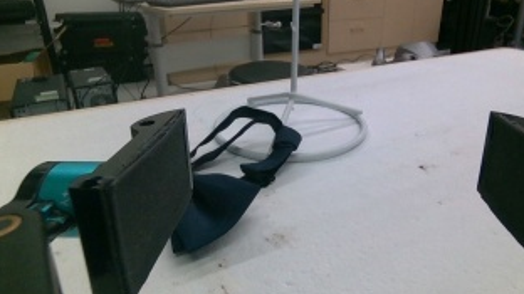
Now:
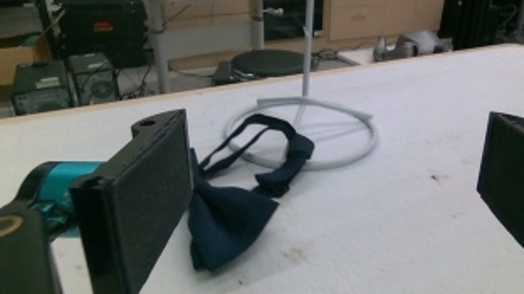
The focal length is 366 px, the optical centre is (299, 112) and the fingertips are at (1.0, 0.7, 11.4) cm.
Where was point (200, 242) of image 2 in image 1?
[181, 227]
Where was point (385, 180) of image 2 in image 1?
[372, 170]
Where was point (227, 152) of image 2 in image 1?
[214, 145]
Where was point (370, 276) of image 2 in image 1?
[352, 258]
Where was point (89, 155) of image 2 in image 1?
[87, 155]
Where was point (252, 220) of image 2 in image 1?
[234, 205]
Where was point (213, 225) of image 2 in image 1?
[195, 210]
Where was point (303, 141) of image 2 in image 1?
[289, 133]
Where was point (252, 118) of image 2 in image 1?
[238, 111]
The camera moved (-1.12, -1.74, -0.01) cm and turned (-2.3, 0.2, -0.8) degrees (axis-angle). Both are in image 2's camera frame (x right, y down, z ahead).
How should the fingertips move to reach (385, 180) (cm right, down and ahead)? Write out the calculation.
Same point in image 1: (372, 170)
Lens distortion: small
With the camera's turn undone = (372, 170) rotated by (2.3, -0.2, 0.8) degrees = (370, 156)
Shift in y = 156 - 180 = -24 px
Pixels from centre = 156 - 112 = 44 px
Depth = (focal length * move down - pixels from centre * move ahead) / shift = (366 * (-1.74) - 44 * (-0.01)) / (-24) = (-636.84 - (-0.44)) / (-24) = -636.4 / (-24) = 26.5 cm
Right of the camera = (x - centre x) * depth / focal length = (385 - 299) * 26.5 / 366 = 6.2 cm
Down from the camera = (y - centre y) * depth / focal length = (180 - 112) * 26.5 / 366 = 4.9 cm
Offset = (right, down, depth) - fingertips = (6.2, 4.9, 26.5) - (1.0, 0.7, 11.4) = (5.2, 4.2, 15.1) cm
Between the fingers? no
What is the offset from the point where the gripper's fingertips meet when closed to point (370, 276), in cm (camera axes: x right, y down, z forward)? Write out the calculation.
Same point in image 1: (352, 258)
Lens distortion: small
With the camera's turn undone = (352, 258) rotated by (2.3, -0.2, 0.8) degrees = (348, 242)
Shift in y = 242 - 276 = -34 px
Pixels from centre = 242 - 112 = 130 px
Depth = (focal length * move down - pixels from centre * move ahead) / shift = (366 * (-1.74) - 130 * (-0.01)) / (-34) = (-636.84 - (-1.3)) / (-34) = -635.54 / (-34) = 18.7 cm
Right of the camera = (x - centre x) * depth / focal length = (370 - 299) * 18.7 / 366 = 3.6 cm
Down from the camera = (y - centre y) * depth / focal length = (276 - 112) * 18.7 / 366 = 8.4 cm
Offset = (right, down, depth) - fingertips = (3.6, 8.4, 18.7) - (1.0, 0.7, 11.4) = (2.6, 7.7, 7.3) cm
Between the fingers? no
